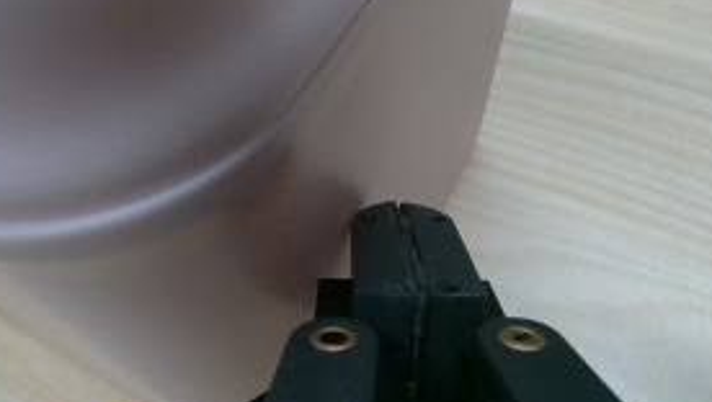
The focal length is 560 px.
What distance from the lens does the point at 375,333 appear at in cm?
7.3

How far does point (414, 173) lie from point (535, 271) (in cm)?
6.2

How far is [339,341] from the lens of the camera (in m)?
0.075

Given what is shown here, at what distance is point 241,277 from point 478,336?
4.0 centimetres

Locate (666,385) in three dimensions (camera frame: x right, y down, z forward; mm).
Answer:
(91, 54, 163)

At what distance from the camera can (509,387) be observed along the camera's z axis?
0.207 ft

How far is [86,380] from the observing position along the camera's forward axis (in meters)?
0.166

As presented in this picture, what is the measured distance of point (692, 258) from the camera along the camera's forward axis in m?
0.187

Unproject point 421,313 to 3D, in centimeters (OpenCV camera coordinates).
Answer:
(0.9, 1.6, 8.1)

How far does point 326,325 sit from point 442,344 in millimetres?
17

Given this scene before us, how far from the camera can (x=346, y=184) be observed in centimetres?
10.1

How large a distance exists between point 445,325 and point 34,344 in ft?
0.489

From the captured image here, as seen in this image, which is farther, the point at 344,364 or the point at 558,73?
the point at 558,73

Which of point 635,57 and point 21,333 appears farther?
point 635,57

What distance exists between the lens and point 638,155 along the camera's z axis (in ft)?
0.700

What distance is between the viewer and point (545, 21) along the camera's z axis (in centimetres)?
26.1

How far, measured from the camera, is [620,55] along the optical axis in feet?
0.809

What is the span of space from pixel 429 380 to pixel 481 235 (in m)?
0.118

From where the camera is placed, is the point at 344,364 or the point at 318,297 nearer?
the point at 344,364

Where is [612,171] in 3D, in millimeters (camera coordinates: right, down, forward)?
(95, -11, 209)

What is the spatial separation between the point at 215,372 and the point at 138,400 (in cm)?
5.1

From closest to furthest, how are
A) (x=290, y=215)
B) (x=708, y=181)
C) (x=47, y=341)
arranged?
(x=290, y=215) → (x=47, y=341) → (x=708, y=181)

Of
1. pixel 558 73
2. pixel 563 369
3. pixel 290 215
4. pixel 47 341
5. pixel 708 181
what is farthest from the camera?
pixel 558 73
